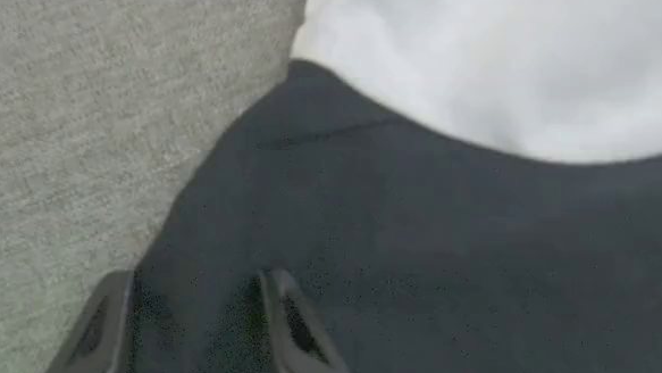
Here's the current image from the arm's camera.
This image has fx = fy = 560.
Depth reading at the spot at [47, 19] in inches? Number only.
Answer:
4.2
Compute the norm of the vector from the spot at [214, 66] to the spot at [74, 134]. (in inches) Number only.
Answer:
1.2
Estimate the camera's range to the spot at [93, 180]. (in inches) Number only.
Answer:
3.9
